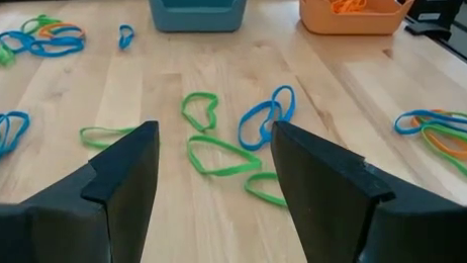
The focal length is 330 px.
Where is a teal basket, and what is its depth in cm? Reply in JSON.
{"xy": [197, 1], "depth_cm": 56.2}
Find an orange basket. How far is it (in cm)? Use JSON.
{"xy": [377, 19], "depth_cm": 46.8}
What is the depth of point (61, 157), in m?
0.302
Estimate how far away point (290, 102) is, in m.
0.362
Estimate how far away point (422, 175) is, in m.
0.277
